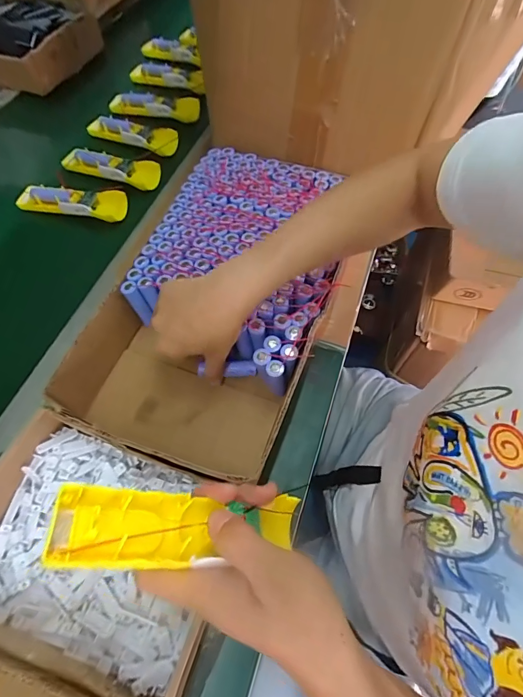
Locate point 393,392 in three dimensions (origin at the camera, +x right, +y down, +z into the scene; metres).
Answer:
(0.207, 0.069, 0.589)

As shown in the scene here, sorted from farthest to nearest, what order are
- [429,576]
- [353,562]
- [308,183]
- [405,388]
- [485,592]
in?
1. [405,388]
2. [308,183]
3. [353,562]
4. [429,576]
5. [485,592]

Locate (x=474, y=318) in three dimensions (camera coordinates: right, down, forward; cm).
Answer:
(40.9, -5.8, 72.6)

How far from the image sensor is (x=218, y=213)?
46.7 cm

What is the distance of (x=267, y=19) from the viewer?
0.392 meters

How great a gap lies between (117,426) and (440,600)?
0.318 m

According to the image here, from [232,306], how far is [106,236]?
0.336 m

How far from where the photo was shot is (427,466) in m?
0.253

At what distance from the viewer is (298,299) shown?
1.359ft

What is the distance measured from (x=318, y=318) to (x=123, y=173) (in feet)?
1.295

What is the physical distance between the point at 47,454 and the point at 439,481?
1.102 ft

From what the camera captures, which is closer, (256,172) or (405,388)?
(256,172)

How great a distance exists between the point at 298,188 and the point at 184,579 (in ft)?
1.458

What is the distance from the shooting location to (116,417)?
403 mm

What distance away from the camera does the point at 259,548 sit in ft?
0.714

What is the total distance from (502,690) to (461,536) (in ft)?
0.222

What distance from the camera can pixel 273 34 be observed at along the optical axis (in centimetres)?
40.6

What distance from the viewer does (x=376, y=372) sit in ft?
2.097

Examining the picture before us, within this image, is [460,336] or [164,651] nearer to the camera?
[164,651]

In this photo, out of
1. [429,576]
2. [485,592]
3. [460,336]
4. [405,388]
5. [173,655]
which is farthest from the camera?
[460,336]

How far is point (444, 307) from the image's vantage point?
0.750 metres

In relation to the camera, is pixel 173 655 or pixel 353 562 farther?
pixel 353 562

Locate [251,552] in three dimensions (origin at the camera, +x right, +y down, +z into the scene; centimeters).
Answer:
(-0.6, 11.7, 21.6)
